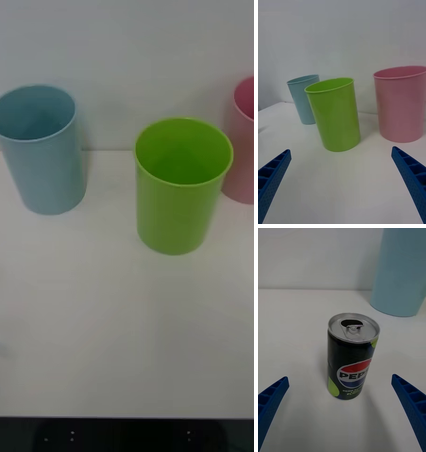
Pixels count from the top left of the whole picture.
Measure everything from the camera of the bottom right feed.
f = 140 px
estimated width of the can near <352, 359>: 5cm
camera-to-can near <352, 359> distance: 13cm
